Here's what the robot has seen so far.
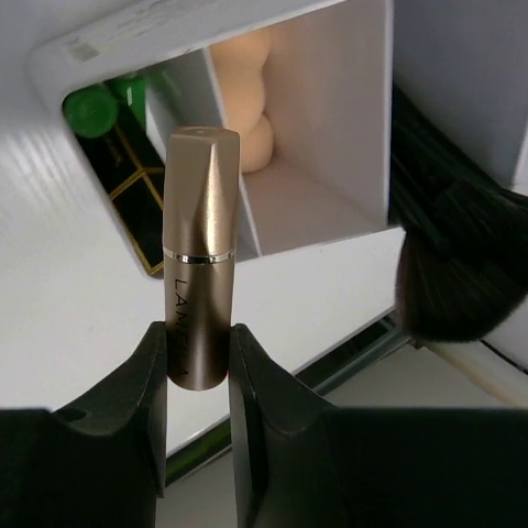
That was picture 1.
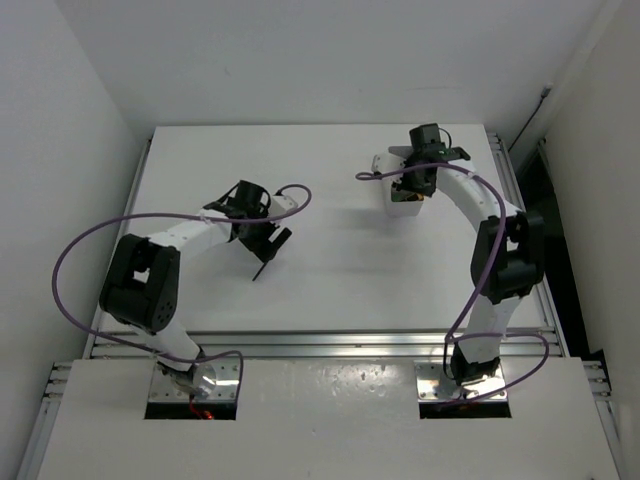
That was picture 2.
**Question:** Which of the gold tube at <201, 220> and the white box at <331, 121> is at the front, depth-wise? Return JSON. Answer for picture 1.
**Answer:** {"value": "gold tube"}

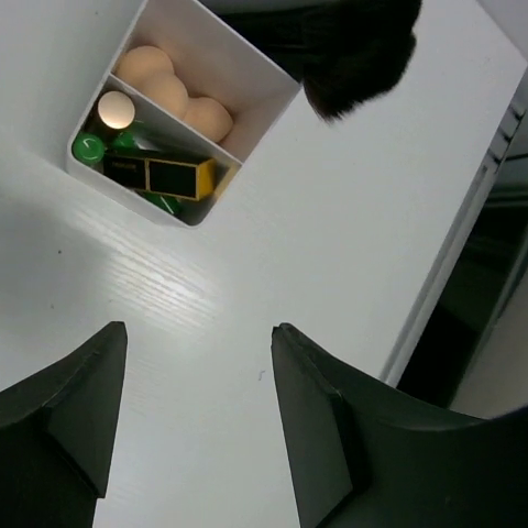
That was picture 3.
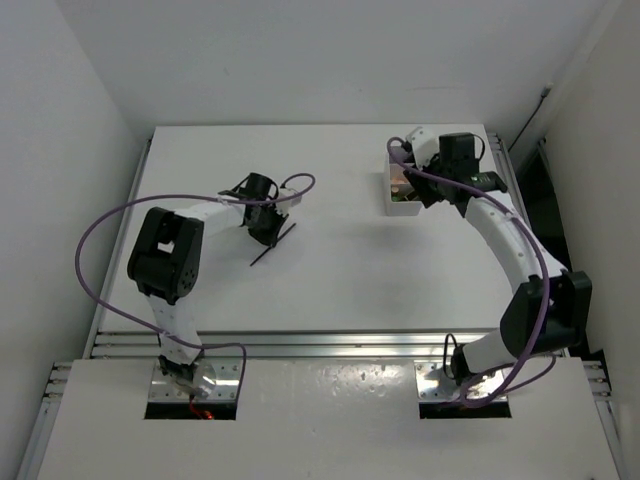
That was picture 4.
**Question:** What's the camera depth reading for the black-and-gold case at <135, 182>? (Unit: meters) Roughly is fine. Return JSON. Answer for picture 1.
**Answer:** {"value_m": 0.18}

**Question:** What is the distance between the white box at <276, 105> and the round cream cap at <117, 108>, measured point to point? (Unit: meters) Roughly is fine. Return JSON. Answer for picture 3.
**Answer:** {"value_m": 0.09}

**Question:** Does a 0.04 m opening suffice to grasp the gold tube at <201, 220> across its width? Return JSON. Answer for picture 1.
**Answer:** {"value": true}

